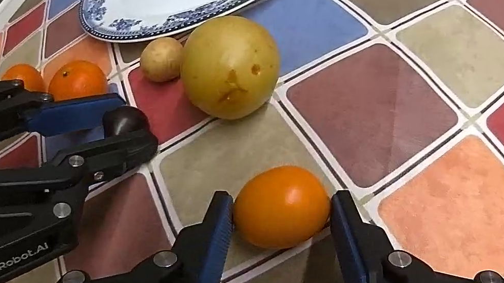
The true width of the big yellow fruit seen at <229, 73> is 0.044 metres.
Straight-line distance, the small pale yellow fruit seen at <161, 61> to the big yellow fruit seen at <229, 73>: 0.060 metres.
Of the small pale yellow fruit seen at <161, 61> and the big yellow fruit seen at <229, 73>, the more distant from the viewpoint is the small pale yellow fruit.
